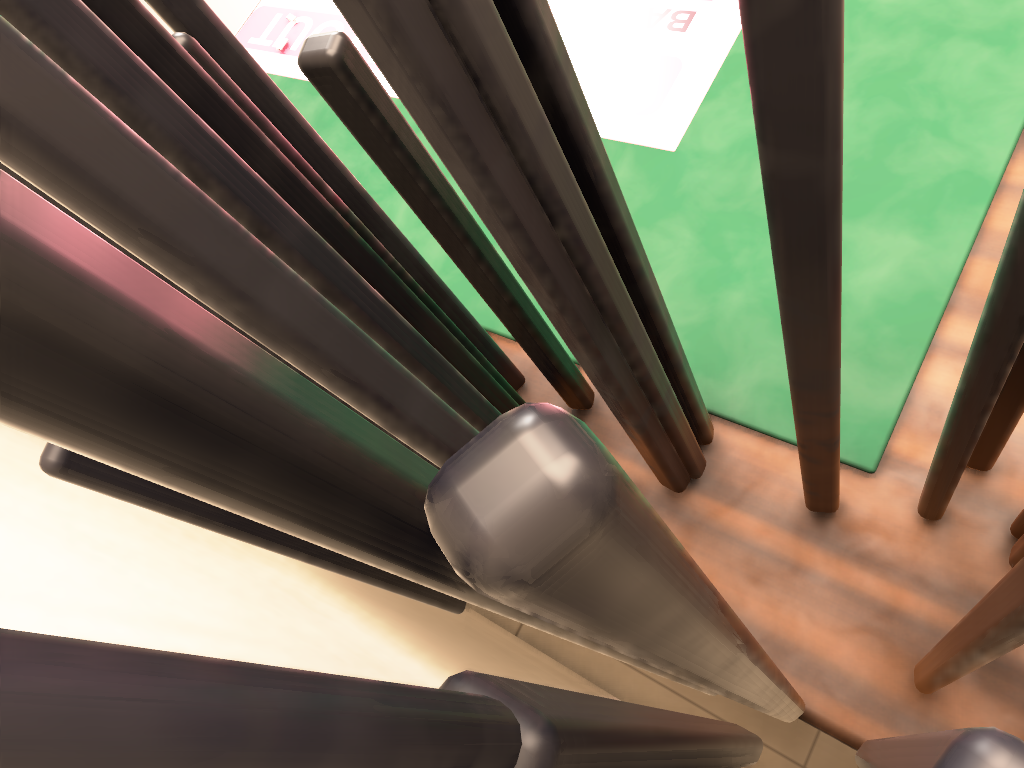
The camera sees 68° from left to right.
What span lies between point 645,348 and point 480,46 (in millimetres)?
178

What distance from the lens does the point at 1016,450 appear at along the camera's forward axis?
0.431 meters

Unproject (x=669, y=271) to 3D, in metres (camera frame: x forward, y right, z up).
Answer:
(0.554, 0.115, 0.082)

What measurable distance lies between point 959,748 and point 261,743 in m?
0.078

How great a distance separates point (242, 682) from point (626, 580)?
0.035m

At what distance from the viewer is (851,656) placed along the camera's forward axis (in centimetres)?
42.0

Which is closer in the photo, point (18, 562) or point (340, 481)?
point (340, 481)

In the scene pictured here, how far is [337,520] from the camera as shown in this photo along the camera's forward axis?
10.0 centimetres

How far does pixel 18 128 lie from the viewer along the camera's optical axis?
100 mm

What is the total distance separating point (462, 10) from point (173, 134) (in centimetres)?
8.1

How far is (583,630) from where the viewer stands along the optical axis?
0.077 m

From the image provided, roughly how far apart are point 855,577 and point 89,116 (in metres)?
0.441

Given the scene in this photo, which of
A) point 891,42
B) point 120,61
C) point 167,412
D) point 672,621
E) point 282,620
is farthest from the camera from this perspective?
point 891,42

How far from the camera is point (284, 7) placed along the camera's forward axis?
884 millimetres

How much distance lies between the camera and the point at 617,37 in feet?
2.191

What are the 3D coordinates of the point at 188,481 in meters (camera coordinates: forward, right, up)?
(0.080, -0.034, -0.010)

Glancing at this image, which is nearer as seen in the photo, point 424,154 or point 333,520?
point 333,520

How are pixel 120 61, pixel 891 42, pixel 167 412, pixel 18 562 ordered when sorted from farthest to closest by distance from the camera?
pixel 891 42, pixel 18 562, pixel 120 61, pixel 167 412

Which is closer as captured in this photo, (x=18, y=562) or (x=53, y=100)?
(x=53, y=100)

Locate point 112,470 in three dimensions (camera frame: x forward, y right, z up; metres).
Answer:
(0.261, -0.137, -0.030)

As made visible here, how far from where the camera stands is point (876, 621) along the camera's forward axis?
16.62 inches

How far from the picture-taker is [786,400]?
0.485 m
